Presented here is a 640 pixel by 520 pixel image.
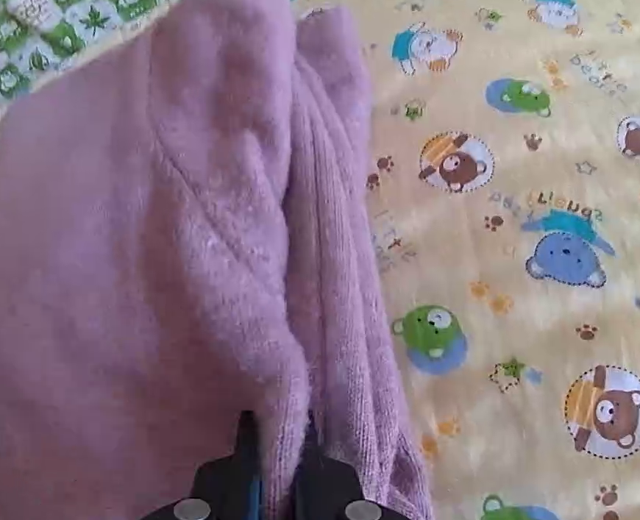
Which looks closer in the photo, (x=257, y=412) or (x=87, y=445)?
(x=257, y=412)

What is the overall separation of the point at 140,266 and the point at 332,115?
0.096m

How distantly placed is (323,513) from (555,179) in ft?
0.503

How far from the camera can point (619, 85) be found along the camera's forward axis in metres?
0.168

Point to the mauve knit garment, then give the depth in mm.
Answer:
(131, 264), 159 mm

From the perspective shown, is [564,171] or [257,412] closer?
[257,412]

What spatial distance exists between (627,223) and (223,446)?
0.544 feet

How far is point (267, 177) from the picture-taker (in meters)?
0.146

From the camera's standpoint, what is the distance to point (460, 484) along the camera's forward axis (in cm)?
12.6

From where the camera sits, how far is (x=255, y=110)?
152 mm

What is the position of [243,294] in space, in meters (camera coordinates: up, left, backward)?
(-0.010, 0.022, -0.127)

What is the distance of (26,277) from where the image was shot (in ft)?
0.590

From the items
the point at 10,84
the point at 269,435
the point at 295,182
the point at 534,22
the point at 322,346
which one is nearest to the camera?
the point at 269,435

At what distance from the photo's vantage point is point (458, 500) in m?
0.123

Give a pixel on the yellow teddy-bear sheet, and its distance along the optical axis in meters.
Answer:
(608, 190), 0.154 meters

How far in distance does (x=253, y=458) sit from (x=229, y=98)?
4.93 inches

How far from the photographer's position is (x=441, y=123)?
0.194 m

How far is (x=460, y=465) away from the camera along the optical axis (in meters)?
0.129

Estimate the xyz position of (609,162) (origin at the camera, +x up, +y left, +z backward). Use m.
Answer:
(0.044, -0.121, -0.159)
